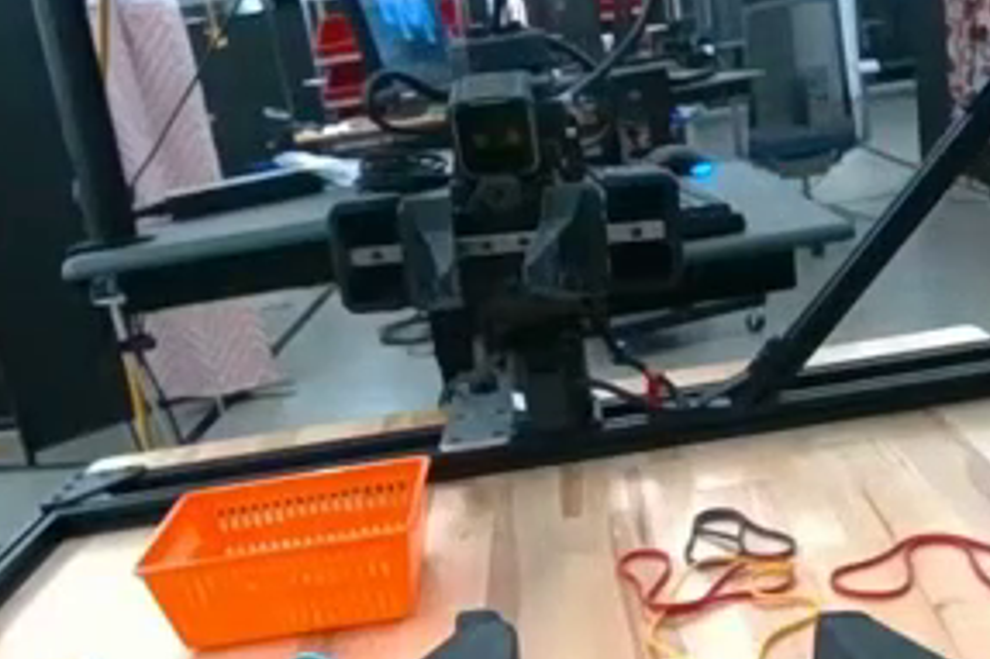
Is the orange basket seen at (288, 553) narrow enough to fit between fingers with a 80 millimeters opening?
no
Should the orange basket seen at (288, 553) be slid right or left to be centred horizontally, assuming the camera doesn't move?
right
